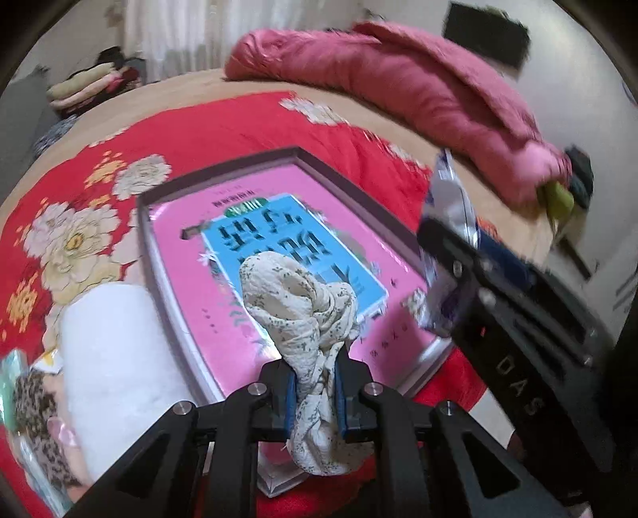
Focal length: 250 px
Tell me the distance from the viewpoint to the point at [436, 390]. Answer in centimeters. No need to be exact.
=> 16 cm
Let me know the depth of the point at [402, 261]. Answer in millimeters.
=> 240 mm
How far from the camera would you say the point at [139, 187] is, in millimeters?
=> 280 mm
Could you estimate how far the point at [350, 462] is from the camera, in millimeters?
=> 79 mm
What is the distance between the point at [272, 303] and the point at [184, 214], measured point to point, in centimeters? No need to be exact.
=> 21 cm
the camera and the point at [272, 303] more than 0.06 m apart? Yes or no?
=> yes
